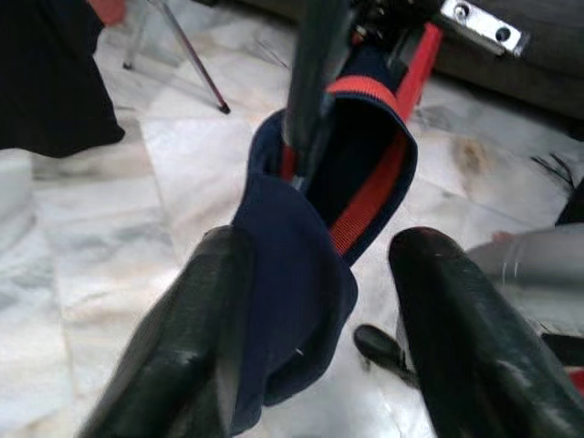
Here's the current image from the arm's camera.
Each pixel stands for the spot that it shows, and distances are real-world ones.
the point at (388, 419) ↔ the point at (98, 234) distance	77.2 centimeters
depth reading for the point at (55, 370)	73.6 centimeters
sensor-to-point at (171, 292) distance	6.7 centimeters
